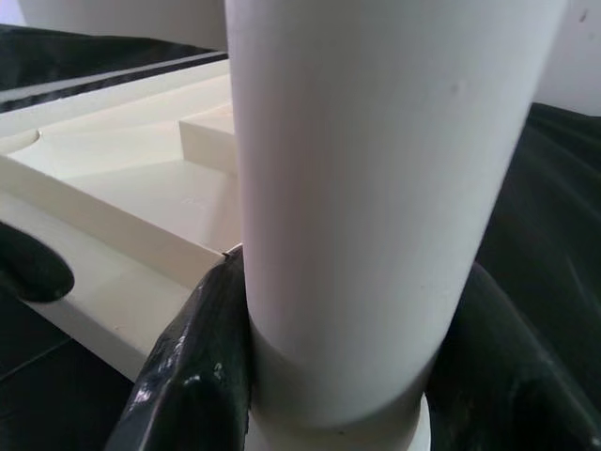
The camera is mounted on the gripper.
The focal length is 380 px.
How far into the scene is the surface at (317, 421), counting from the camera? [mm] That's 64 mm.
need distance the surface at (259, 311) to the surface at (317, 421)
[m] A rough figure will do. Roughly 0.02 m.
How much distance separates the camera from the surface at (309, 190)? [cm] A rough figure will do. The surface at (309, 190) sits about 5 cm away.
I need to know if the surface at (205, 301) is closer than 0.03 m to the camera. no
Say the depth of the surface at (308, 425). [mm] Looks like 66 mm.
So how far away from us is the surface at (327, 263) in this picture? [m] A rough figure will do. The camera is 0.05 m from the surface at (327, 263).
